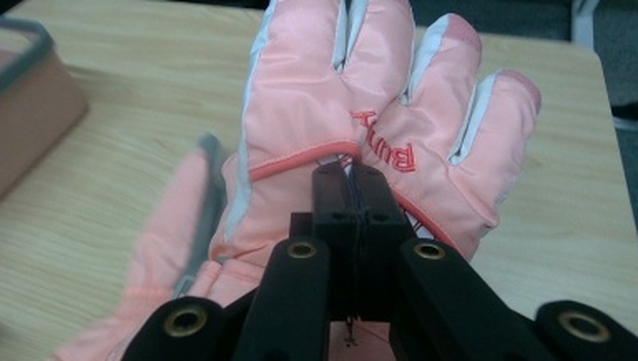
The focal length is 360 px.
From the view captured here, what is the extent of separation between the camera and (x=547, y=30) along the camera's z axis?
1411 millimetres

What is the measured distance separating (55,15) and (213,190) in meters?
0.481

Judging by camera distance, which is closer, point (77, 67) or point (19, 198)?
point (19, 198)

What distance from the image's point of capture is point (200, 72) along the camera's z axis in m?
0.416

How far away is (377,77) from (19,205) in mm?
349

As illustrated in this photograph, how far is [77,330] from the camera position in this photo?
24.8 centimetres

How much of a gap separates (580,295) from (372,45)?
0.741 feet

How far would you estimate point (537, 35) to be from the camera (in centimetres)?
139.0

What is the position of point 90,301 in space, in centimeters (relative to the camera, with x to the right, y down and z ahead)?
(-16.8, 8.9, 25.9)

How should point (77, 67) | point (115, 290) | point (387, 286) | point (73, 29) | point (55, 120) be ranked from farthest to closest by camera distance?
1. point (73, 29)
2. point (77, 67)
3. point (55, 120)
4. point (115, 290)
5. point (387, 286)

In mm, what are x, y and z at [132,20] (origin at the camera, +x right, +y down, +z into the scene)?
(-263, -225, 496)

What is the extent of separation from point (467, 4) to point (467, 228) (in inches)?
67.35

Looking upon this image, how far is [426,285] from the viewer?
0.063 m

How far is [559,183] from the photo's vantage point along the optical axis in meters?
0.297

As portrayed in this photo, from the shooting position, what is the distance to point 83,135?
0.365 metres

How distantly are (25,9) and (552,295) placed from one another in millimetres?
755

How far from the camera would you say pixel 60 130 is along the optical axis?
0.357 metres

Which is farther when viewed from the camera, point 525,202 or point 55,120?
point 55,120

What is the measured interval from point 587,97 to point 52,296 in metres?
0.498

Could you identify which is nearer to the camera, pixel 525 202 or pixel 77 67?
pixel 525 202

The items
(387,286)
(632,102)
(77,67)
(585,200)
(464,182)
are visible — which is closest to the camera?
(387,286)

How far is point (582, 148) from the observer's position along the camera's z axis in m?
0.317

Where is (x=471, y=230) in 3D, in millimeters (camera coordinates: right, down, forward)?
(55, 18, 133)
